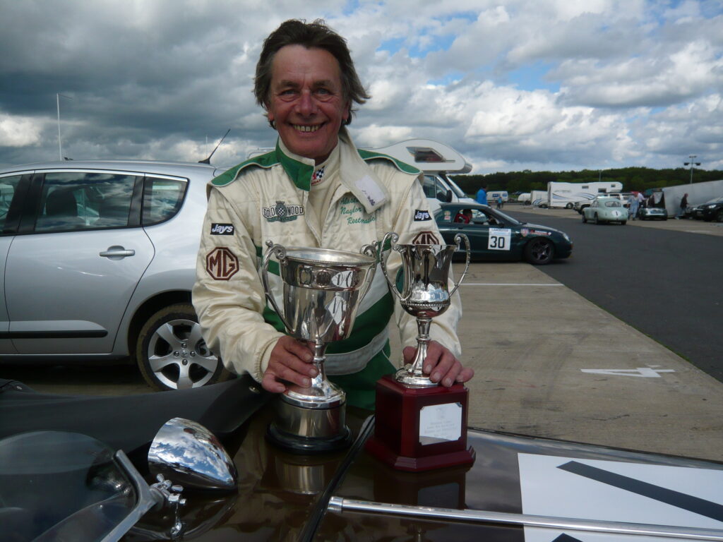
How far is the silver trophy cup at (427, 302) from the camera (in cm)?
127.0
